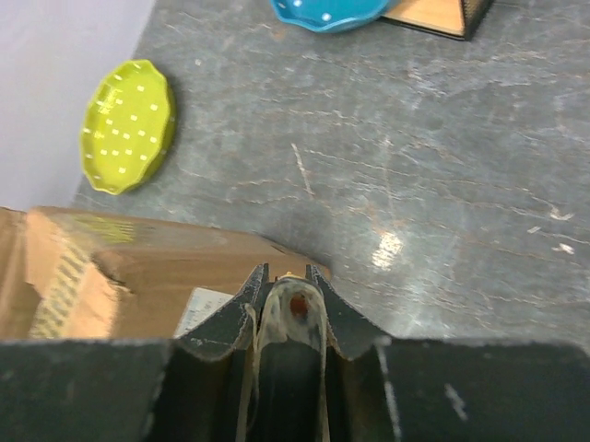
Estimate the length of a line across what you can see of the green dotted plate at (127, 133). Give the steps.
True span ≈ 19.2 cm
Opposite edges: (113, 193), (145, 60)
Apparent span = √((145 − 113)² + (193 − 60)²) = 137 px
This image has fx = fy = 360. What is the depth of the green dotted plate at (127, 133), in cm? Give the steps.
Distance from the camera = focal length × true span / apparent span = 360 × 19.2 / 137 = 50.5 cm
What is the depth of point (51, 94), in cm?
56.1
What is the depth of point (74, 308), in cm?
17.1
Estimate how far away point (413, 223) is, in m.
0.311
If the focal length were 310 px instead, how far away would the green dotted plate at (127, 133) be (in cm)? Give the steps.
Distance from the camera = focal length × true span / apparent span = 310 × 19.2 / 137 = 43.4 cm
